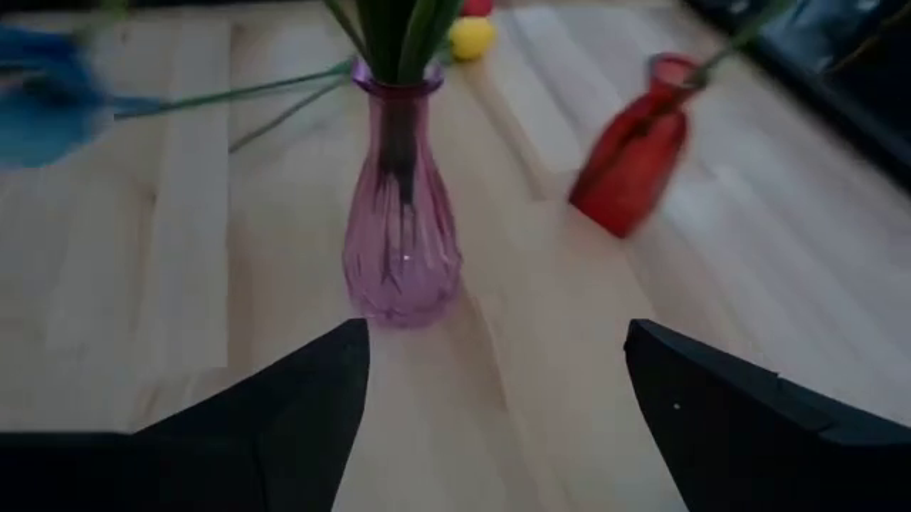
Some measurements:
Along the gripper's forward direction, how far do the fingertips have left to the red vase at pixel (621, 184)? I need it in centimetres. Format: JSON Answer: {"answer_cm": 20.3}
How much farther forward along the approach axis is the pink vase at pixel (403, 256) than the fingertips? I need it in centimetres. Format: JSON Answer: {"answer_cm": 12.1}
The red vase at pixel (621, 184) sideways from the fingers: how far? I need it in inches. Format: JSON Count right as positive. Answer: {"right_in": 3.7}
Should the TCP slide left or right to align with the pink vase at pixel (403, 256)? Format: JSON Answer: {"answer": "left"}
